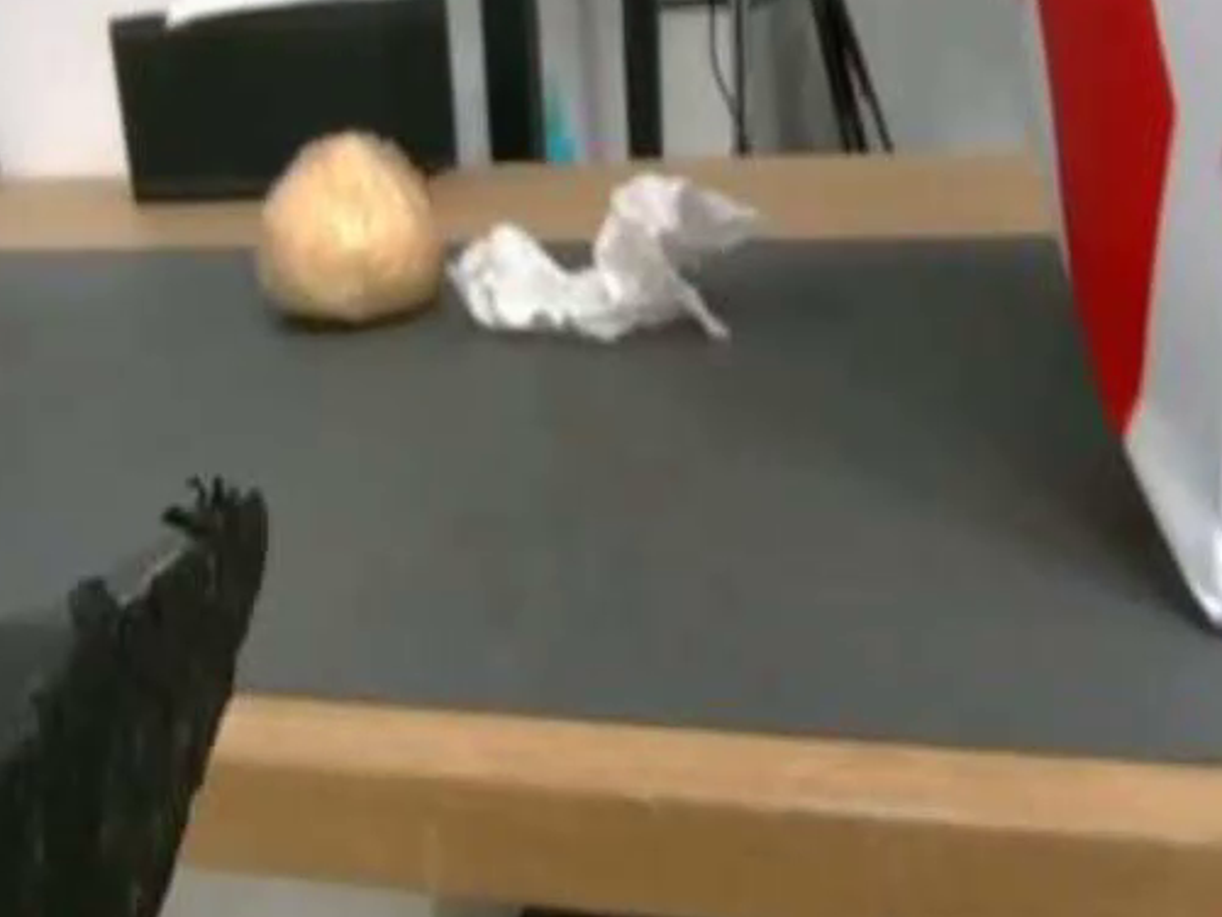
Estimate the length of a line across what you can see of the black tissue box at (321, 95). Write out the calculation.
Real span ≈ 23.2 cm
Edges: (123, 111), (451, 85)
Span in pixels = √((451 − 123)² + (111 − 85)²) = 329 px
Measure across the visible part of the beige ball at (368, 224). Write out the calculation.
Real span ≈ 7.5 cm
Edges: (257, 252), (430, 209)
Span in pixels = √((430 − 257)² + (252 − 209)²) = 178 px
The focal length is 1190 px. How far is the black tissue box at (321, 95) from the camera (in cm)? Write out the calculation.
Depth = focal length × real span / span in pixels = 1190 × 23.2 / 329 = 83.9 cm
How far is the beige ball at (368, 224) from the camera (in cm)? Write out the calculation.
Depth = focal length × real span / span in pixels = 1190 × 7.5 / 178 = 50.1 cm
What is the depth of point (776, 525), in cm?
33.3
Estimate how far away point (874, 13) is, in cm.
286.9
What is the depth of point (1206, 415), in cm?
26.2
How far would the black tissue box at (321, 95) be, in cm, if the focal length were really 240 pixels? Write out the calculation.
Depth = focal length × real span / span in pixels = 240 × 23.2 / 329 = 16.9 cm
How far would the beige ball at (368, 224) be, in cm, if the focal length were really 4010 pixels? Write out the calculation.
Depth = focal length × real span / span in pixels = 4010 × 7.5 / 178 = 169.0 cm
